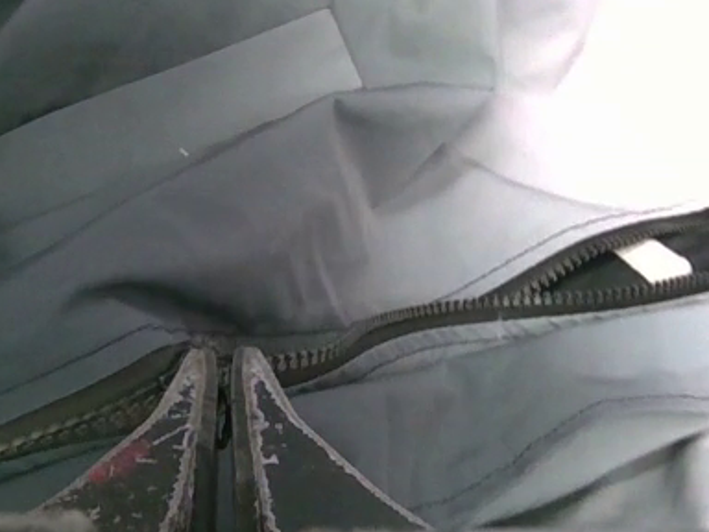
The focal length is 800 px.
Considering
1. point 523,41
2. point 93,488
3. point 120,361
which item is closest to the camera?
point 93,488

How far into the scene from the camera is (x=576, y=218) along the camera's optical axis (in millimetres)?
312

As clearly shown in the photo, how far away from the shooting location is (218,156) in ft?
0.944

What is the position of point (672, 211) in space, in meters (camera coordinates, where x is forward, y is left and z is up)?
(0.326, -0.122, 0.021)

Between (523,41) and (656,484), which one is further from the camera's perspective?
(523,41)

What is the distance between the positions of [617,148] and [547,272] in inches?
2.88

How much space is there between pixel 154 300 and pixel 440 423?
0.359ft

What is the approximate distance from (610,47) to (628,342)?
0.131 meters

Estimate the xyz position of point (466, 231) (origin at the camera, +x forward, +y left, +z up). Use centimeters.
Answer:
(30.7, -4.1, 1.3)

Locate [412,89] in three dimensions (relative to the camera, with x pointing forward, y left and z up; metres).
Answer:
(0.314, -0.021, 0.068)

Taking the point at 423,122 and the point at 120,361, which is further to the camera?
the point at 423,122

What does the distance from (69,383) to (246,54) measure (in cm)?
14.8

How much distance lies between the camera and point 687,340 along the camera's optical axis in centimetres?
30.0

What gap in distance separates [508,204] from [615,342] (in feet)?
0.206

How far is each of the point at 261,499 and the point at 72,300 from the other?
190mm

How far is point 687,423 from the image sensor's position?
0.945 feet

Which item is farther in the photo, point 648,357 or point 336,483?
point 648,357

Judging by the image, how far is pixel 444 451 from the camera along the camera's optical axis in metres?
0.285

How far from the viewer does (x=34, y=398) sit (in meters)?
0.241

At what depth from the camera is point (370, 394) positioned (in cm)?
29.2

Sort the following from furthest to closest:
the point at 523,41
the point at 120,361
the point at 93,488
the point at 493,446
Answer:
the point at 523,41 > the point at 493,446 > the point at 120,361 > the point at 93,488

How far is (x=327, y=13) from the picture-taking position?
31.8 cm

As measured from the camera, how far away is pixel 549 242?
305mm
